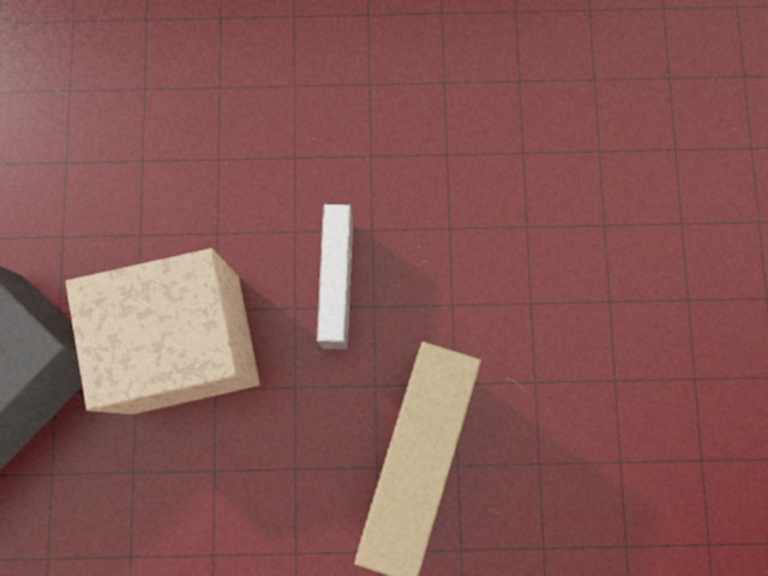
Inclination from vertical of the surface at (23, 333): 90 degrees
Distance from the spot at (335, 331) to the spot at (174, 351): 73 mm
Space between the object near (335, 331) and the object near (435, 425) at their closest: 34 mm
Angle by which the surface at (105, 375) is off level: 0 degrees
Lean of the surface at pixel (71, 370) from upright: 0 degrees
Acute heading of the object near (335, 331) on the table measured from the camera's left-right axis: 88 degrees
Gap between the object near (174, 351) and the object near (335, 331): 34 mm
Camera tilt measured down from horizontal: 80 degrees
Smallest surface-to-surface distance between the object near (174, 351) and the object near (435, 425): 70 mm
